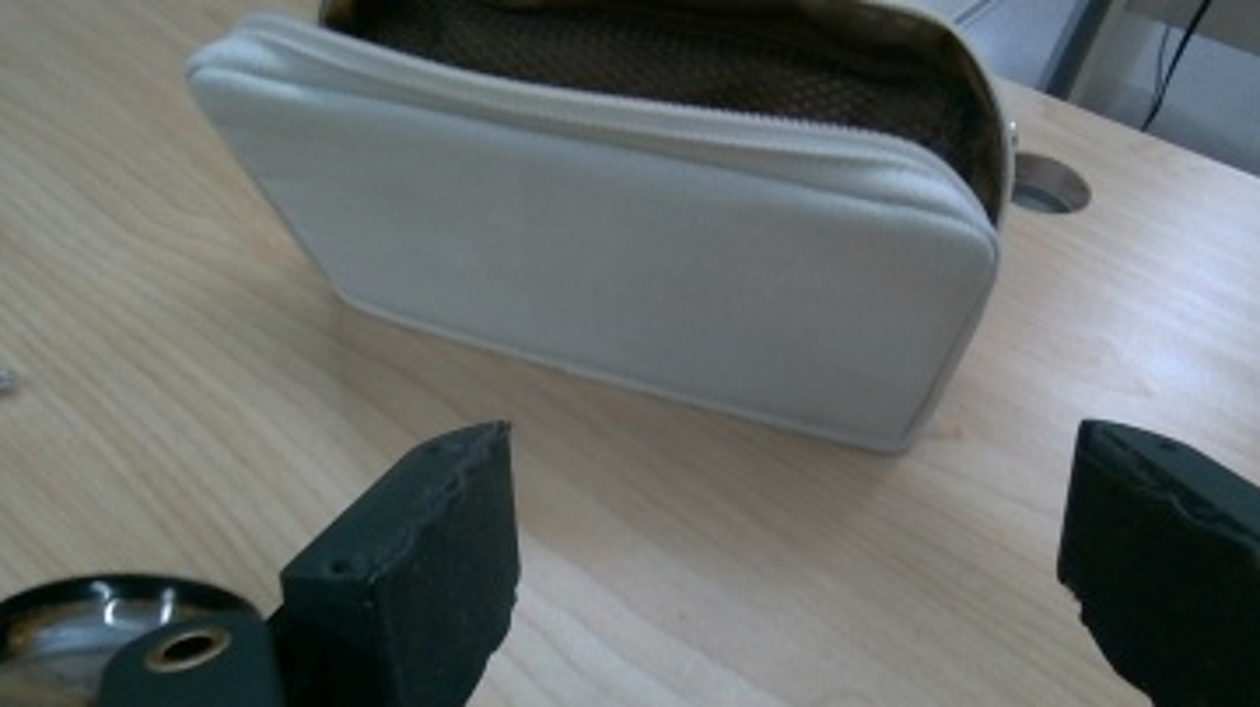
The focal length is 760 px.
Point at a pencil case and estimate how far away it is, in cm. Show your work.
Pixel: (663, 194)
Opposite edges: (200, 51), (996, 257)
Size in the image = sqrt((996 - 200)**2 + (257 - 51)**2) = 822 px
True size ~ 19.4 cm
Depth = focal length * true size / size in the image = 760 * 19.4 / 822 = 17.9 cm
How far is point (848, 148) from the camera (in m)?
0.156
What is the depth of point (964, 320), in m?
0.184
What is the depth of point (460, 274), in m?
0.224
